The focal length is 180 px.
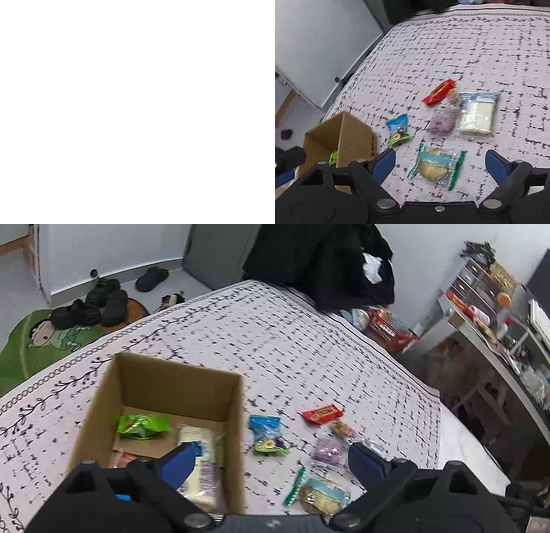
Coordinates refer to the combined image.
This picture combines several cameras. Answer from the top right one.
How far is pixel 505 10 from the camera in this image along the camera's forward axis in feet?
1.33

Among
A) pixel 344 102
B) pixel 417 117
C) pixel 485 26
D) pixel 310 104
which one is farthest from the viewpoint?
pixel 310 104

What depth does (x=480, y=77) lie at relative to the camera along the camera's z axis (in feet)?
1.08

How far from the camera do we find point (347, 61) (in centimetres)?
150.3

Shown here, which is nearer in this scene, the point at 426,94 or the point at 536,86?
the point at 536,86

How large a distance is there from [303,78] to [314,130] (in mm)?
1133

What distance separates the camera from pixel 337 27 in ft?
4.36

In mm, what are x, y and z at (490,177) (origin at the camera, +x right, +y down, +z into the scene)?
(105, 93, 221)

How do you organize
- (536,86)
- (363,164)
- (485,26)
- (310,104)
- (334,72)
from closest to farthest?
(363,164), (536,86), (485,26), (334,72), (310,104)

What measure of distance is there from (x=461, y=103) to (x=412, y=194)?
0.17m

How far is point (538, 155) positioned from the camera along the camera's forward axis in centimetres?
20.1

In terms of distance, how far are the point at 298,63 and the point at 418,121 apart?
1.28m

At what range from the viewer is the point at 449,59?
0.40 metres

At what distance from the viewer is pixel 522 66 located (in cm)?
29.0

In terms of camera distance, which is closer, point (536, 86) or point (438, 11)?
point (536, 86)

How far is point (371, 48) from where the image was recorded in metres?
1.64

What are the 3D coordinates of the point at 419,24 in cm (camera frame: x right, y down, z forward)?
(1.7, -29.3, 56.1)

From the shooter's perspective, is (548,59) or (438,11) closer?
(548,59)

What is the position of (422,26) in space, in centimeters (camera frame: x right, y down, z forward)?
(2.6, -27.7, 54.4)

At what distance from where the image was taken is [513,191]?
0.192 feet

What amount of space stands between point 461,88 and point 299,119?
1.91m

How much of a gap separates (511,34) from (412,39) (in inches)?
11.60

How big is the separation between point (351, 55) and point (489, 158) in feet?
5.33
